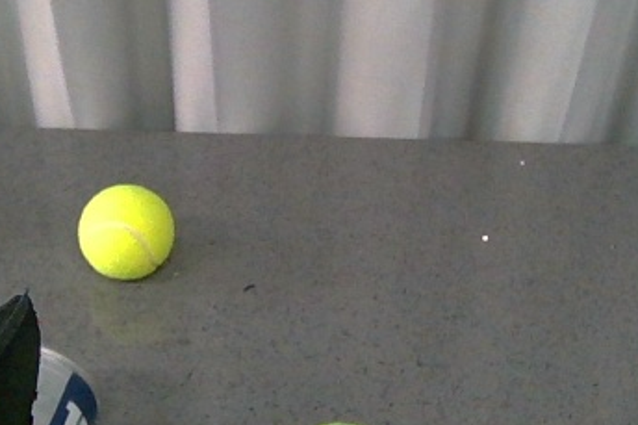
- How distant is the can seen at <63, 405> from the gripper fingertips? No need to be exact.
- 31 cm
